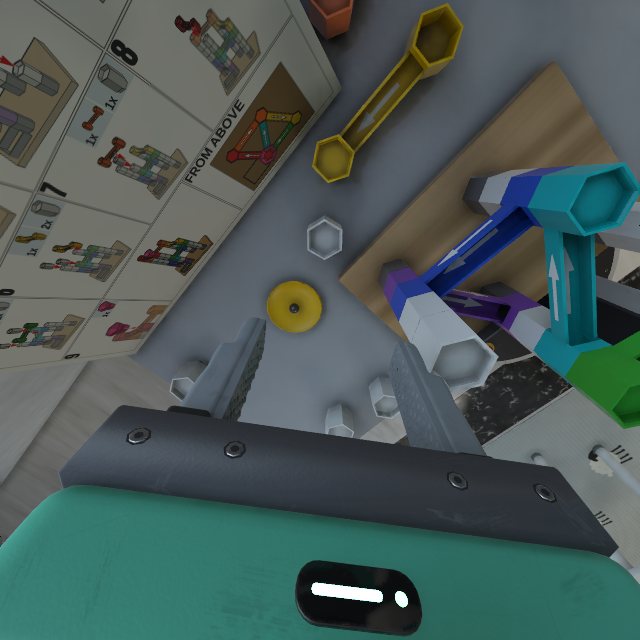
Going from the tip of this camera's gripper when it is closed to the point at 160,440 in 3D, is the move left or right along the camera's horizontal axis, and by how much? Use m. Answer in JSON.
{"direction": "left", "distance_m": 0.039}

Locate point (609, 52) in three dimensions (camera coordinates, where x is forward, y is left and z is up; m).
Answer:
(0.298, -0.280, 0.258)

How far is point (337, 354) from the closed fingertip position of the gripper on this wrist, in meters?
0.28

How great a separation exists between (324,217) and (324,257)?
0.04m

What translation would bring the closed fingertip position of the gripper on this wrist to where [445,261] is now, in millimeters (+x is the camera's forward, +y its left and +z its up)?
(104, -104, 65)

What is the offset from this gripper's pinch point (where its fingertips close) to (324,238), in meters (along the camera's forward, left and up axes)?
(0.171, 0.000, 0.102)

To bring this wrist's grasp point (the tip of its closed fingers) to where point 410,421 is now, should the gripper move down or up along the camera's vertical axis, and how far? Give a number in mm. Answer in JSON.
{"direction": "down", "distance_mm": 27}

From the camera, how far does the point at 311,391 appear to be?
0.47 meters

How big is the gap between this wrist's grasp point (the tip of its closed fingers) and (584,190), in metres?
0.19

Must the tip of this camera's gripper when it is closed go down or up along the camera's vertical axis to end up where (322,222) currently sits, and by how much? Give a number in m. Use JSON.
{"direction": "up", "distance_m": 0.115}

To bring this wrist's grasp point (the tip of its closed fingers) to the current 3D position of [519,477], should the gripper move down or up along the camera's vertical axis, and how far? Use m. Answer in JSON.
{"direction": "down", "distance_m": 0.024}

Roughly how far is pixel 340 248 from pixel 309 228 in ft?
0.13

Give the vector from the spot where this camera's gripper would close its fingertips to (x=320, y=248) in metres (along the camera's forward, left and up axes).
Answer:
(0.175, 0.004, 0.093)

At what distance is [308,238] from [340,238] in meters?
0.03

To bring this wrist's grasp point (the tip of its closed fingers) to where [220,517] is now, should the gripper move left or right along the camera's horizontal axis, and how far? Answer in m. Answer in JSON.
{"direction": "left", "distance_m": 0.022}

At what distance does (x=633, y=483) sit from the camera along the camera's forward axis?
4.099ft

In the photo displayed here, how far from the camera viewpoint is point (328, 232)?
33.2cm

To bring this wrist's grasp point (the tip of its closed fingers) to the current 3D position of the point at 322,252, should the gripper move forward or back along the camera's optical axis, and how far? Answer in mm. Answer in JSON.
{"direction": "forward", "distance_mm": 177}

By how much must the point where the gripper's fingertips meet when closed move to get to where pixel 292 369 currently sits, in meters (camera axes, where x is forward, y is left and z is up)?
(0.287, 0.045, -0.059)

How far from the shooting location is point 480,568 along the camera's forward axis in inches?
2.08
